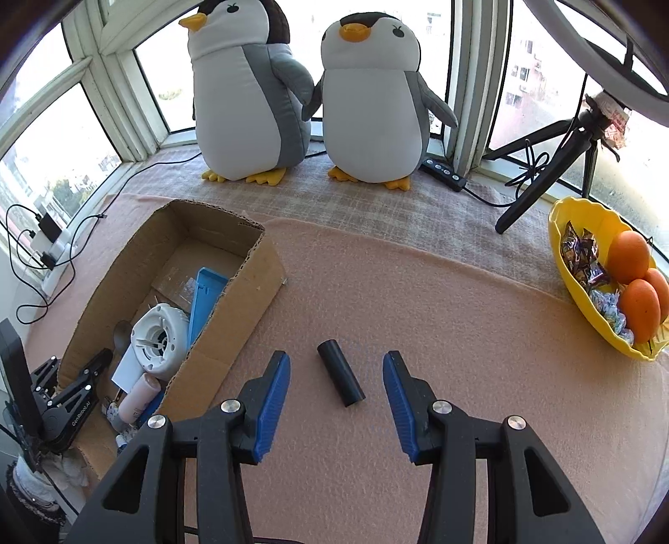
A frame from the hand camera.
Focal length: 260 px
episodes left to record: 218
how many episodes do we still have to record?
There are 218 episodes left to record.

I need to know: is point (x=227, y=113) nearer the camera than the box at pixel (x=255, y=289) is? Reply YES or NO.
NO.

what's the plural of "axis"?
The plural of "axis" is "axes".

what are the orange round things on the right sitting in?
They're in the yellow basket, next to some wrapped items.

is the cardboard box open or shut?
Open

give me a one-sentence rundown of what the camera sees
A robot gripper with blue-padded fingers is over a pink cloth by some windows, with a small black cylinder, a cardboard box of odds and ends, two plush penguins and a yellow basket around it.

